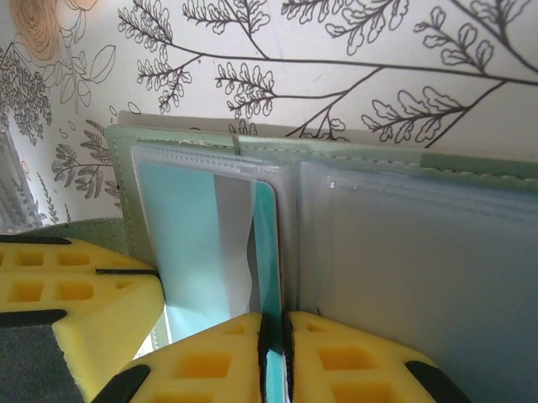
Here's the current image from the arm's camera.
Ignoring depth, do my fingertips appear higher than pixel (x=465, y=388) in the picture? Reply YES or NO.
YES.
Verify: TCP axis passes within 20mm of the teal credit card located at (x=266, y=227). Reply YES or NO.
NO.
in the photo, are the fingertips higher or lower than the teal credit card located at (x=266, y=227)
Lower.
